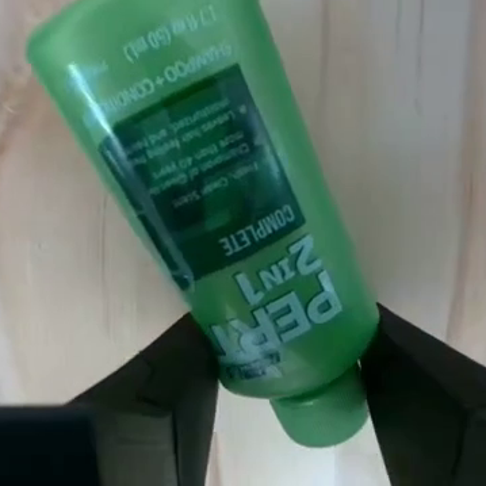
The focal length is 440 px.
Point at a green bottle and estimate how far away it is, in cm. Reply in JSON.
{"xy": [159, 68], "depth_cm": 6.3}
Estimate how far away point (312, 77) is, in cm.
7.7
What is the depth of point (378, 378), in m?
0.087
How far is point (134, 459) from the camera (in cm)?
4.6
